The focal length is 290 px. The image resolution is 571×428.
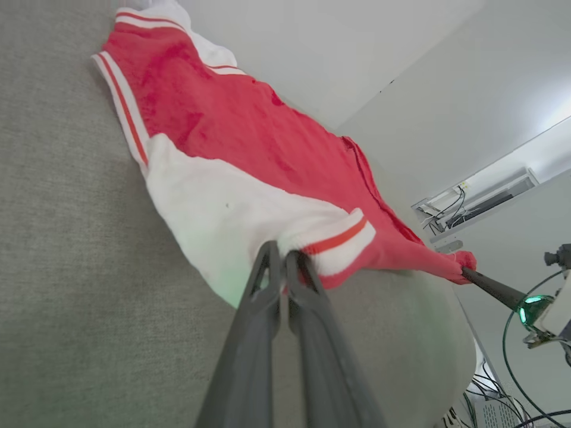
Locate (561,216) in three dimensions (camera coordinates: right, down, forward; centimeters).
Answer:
(110.2, 1.1, 114.9)

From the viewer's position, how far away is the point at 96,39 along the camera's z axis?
0.214m

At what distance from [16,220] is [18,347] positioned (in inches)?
2.18

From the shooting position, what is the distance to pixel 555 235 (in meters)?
1.148

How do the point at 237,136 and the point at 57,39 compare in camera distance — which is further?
the point at 237,136

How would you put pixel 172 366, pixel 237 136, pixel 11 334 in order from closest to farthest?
1. pixel 11 334
2. pixel 172 366
3. pixel 237 136

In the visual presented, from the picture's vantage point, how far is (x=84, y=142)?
0.545 feet

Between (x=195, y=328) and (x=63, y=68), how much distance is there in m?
0.185

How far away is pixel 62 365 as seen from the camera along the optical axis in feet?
0.398

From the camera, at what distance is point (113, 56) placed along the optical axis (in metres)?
0.214

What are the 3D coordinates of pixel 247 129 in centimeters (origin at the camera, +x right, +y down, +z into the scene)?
(-3.7, -8.3, 28.7)

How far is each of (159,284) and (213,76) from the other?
22.1 centimetres

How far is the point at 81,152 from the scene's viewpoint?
0.535 ft

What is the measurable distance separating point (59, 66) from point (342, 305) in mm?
295

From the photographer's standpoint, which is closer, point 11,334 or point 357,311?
point 11,334

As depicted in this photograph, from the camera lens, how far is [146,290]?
0.509ft

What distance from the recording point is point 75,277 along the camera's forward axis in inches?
5.35

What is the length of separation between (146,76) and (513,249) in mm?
1504

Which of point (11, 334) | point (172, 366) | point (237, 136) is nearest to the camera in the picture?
point (11, 334)

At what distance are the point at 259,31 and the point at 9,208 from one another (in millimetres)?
539

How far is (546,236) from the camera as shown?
116.8 centimetres

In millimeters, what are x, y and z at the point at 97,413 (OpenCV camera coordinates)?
(-81, 86, 124)

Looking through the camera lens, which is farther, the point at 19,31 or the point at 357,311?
the point at 357,311
